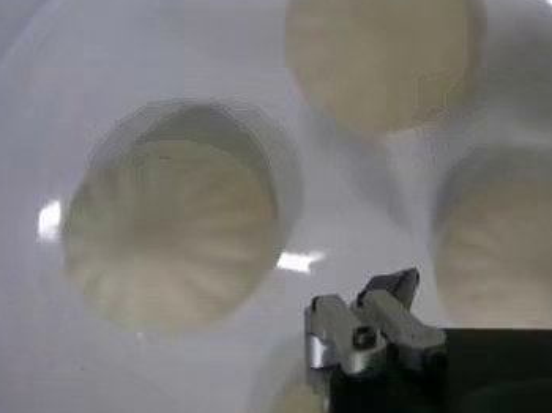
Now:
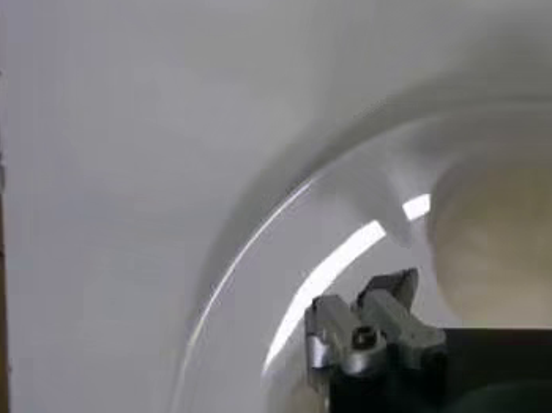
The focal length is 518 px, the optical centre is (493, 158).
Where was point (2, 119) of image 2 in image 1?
out of view
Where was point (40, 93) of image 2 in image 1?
out of view
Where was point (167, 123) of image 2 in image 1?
out of view
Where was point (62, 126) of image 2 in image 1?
out of view
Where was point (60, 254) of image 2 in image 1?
out of view
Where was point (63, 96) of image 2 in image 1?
out of view
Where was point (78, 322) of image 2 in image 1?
out of view
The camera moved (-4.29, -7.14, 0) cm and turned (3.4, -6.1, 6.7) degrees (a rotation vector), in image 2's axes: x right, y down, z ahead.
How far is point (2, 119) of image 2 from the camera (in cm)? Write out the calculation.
Match in image 1: out of view, so can't triangulate
Depth by eye ≈ 24.1 cm
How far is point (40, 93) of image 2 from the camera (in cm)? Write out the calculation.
Match in image 1: out of view, so can't triangulate
Depth by eye ≈ 24.2 cm
